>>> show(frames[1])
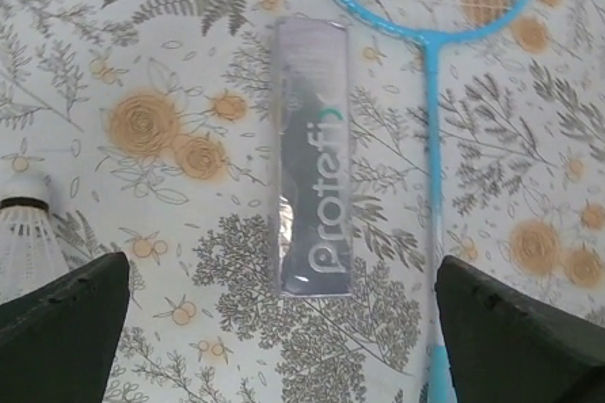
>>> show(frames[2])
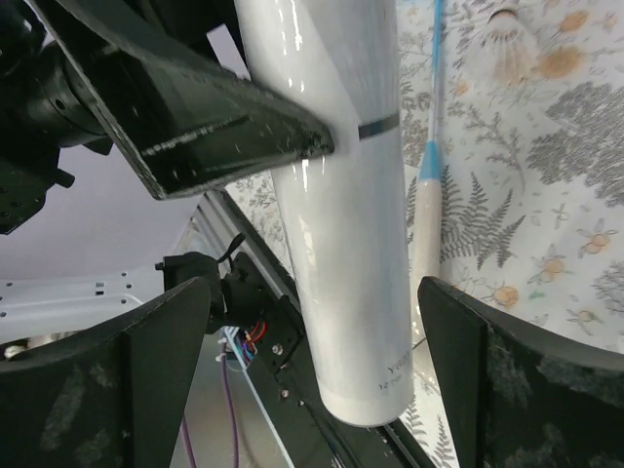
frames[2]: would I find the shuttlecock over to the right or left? right
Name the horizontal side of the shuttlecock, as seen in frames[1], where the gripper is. right
